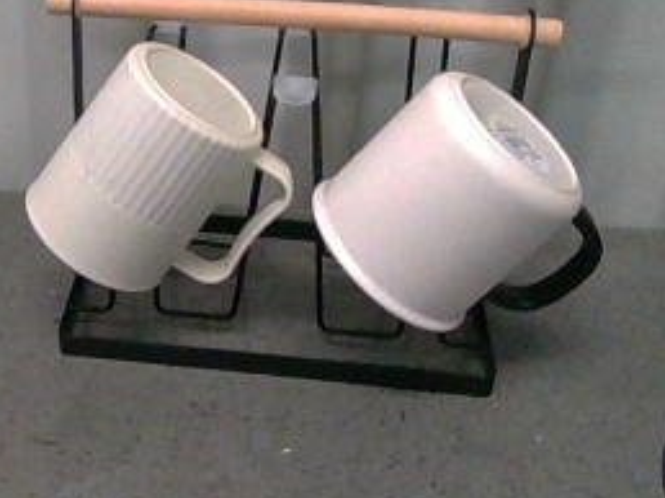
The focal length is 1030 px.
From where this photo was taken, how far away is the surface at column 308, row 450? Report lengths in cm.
49.9 cm
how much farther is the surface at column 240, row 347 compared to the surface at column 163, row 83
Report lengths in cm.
8.7 cm
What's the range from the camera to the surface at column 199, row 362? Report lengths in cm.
53.7 cm
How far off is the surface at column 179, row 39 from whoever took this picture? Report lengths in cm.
53.8 cm
